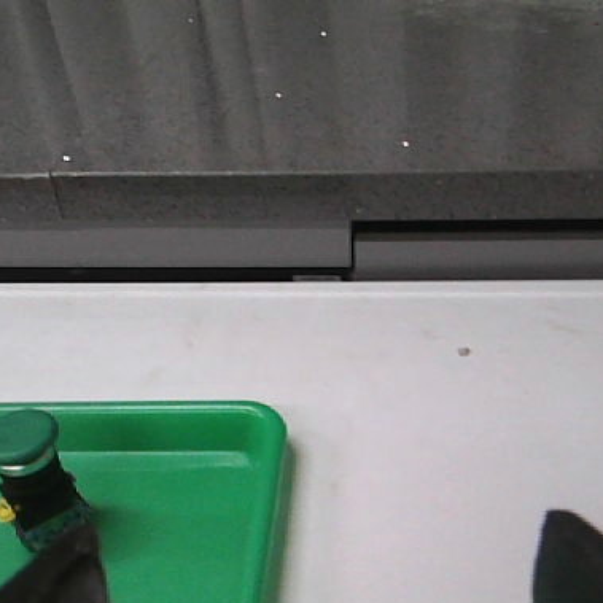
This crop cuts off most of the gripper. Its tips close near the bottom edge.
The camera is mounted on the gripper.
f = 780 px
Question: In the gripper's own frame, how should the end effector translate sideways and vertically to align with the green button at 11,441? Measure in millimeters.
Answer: left 150, down 98

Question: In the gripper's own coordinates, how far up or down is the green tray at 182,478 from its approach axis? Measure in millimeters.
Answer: down 155

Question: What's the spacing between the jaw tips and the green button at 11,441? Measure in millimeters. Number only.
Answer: 307

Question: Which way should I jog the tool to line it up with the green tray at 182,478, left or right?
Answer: left

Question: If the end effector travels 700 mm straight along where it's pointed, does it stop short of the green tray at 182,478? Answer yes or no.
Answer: no

